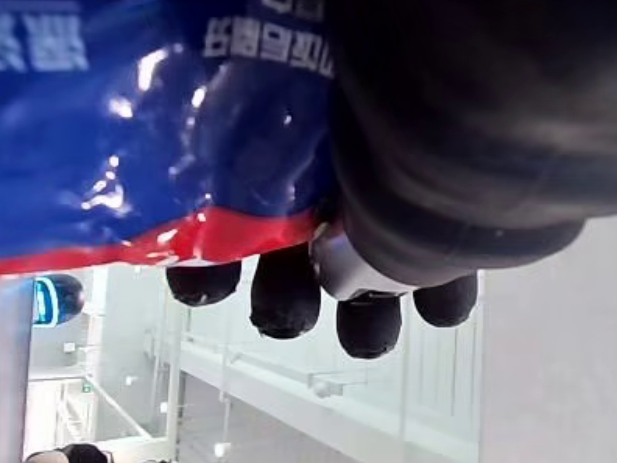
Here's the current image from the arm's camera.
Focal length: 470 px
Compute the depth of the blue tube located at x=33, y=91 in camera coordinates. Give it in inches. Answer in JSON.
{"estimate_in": 2.6}
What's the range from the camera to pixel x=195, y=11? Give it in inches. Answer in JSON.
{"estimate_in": 2.7}
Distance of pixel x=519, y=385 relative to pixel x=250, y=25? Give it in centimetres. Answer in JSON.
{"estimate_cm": 83.9}
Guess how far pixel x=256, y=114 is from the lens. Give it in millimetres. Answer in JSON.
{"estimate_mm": 80}
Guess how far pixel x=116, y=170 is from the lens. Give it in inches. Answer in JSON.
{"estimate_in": 3.0}
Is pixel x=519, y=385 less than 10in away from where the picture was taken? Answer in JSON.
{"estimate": false}
